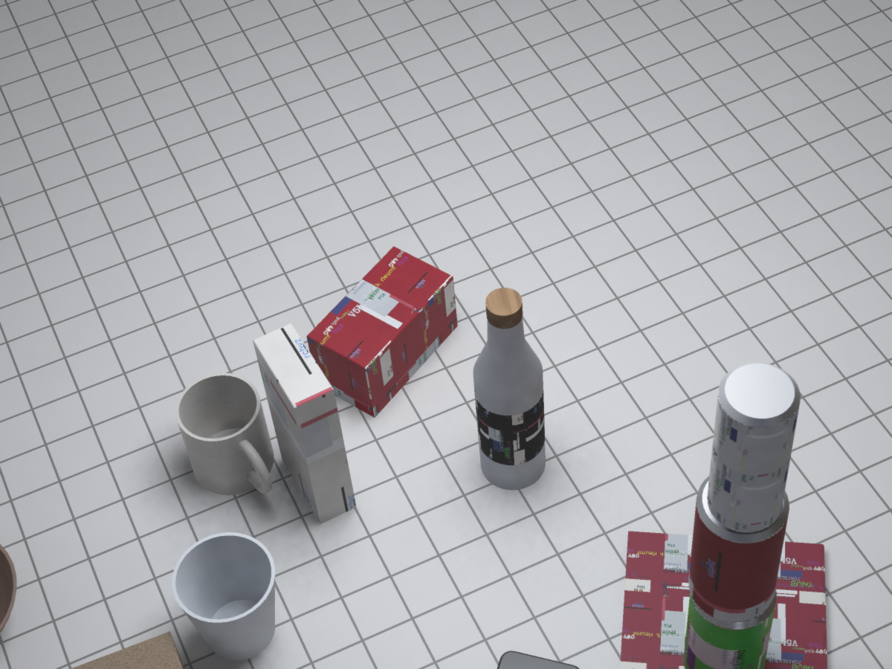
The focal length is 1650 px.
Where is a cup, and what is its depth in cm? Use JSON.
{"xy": [227, 592], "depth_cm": 143.1}
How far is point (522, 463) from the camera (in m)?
1.469
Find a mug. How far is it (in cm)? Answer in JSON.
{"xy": [224, 417], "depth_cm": 154.5}
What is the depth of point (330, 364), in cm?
154.2
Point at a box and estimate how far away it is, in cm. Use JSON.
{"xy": [384, 330], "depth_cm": 152.9}
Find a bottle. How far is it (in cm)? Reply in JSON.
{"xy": [509, 398], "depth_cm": 139.2}
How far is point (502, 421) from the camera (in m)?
1.419
